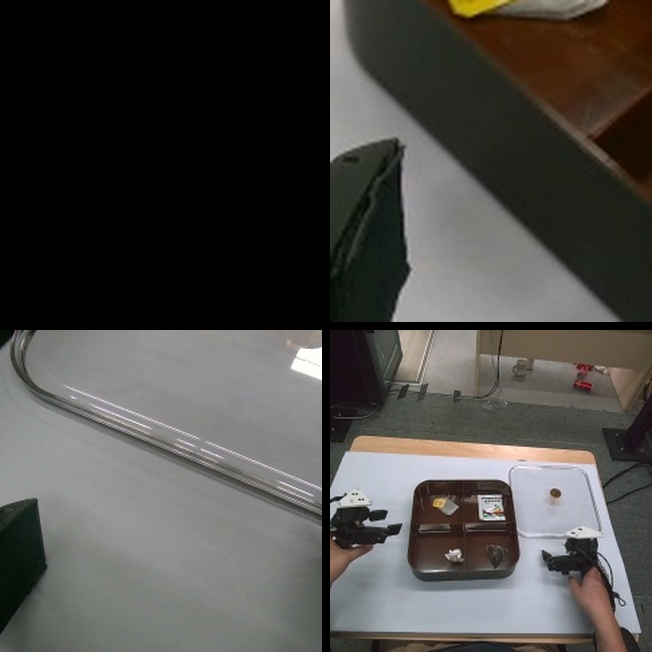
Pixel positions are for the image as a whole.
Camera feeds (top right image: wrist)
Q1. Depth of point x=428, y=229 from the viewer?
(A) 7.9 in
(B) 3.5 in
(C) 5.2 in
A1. (A)

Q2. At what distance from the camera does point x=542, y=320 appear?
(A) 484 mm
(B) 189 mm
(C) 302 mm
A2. (B)

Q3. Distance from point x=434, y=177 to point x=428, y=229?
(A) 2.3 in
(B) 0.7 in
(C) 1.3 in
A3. (B)

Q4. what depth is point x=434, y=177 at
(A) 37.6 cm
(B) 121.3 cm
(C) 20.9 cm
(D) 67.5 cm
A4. (C)

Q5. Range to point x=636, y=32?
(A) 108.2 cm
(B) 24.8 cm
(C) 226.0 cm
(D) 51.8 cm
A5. (B)

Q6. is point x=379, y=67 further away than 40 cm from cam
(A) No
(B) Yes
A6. (A)

